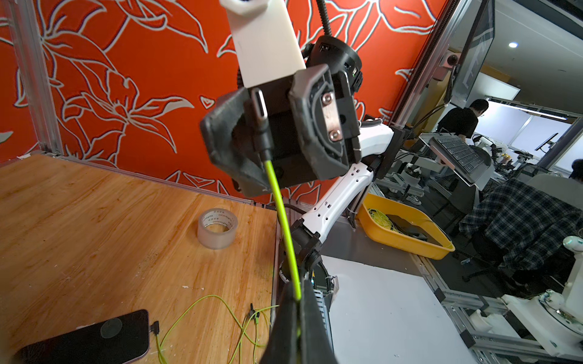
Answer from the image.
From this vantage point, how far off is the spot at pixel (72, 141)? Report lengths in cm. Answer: Depth: 65.0 centimetres.
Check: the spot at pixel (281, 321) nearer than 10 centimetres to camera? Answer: yes
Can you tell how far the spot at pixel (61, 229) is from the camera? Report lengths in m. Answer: The depth is 0.430 metres.
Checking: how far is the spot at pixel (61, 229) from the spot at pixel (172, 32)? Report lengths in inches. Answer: roughly 19.7 inches
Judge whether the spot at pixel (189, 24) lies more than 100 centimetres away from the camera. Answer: no
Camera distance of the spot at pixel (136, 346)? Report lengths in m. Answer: That's 0.319 metres.
